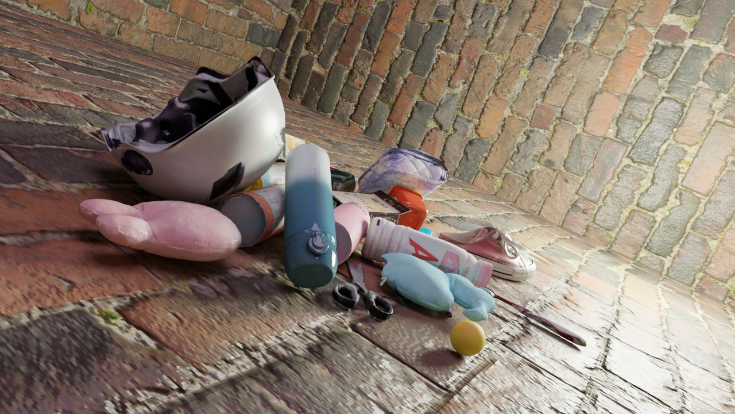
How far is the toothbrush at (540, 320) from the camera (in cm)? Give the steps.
Edge pixels: (483, 288), (586, 345)
Real size parallel to the image plane ≈ 19.0 cm
Size in pixels = √((586 − 483)² + (345 − 288)²) = 118 px
Focal length ≈ 530 px
Depth = focal length × real size / size in pixels = 530 × 19.0 / 118 = 85.3 cm
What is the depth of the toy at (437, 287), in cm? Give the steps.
Edge pixels: (381, 256), (495, 302)
Real size parallel to the image plane ≈ 17.0 cm
Size in pixels = √((495 − 381)² + (302 − 256)²) = 123 px
Depth = focal length × real size / size in pixels = 530 × 17.0 / 123 = 73.3 cm
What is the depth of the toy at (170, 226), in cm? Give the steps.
Edge pixels: (81, 214), (240, 234)
Real size parallel to the image plane ≈ 16.8 cm
Size in pixels = √((240 − 81)² + (234 − 214)²) = 160 px
Depth = focal length × real size / size in pixels = 530 × 16.8 / 160 = 55.6 cm
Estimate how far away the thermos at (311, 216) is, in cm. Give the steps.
Edge pixels: (310, 143), (310, 289)
Real size parallel to the image plane ≈ 18.2 cm
Size in pixels = 289 − 143 = 146 px
Depth = focal length × real size / size in pixels = 530 × 18.2 / 146 = 66.1 cm
